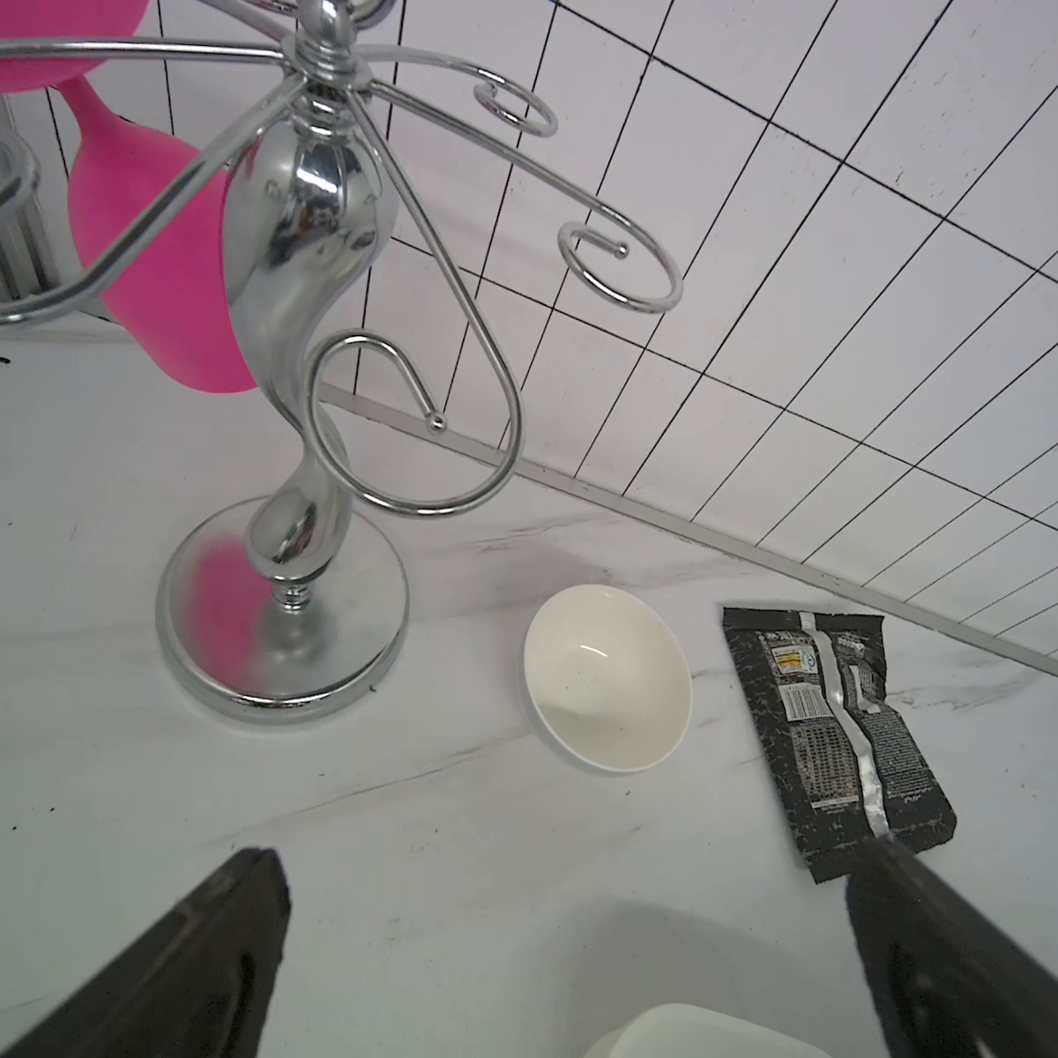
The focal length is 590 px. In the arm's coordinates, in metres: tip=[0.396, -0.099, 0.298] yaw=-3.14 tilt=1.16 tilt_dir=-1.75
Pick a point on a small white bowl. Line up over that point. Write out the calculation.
Small white bowl: at (606, 670)
Going straight down, the gripper lands at: (339, 969)
Error right in the image: about 0.152 m
Error up in the image: about 0.172 m
Image right, in the arm's axes = (cos(yaw), sin(yaw)) = (cos(-3.14), sin(-3.14)) = (-1.000, -0.002)
Image up, in the arm's axes = (-sin(yaw), cos(yaw)) = (0.002, -1.000)
Move = error right * image right + error up * image up = 0.152 * (-1.000, -0.002) + 0.172 * (0.002, -1.000) = (-0.152, -0.172) m
New position = tip + move = (0.396, -0.099) + (-0.152, -0.172) = (0.244, -0.271) m
Length of the move = sqrt((-0.152)^2 + (-0.172)^2) = 0.230 m
Already lined up (within 0.02 m)? 0.230 >= 0.02, so no
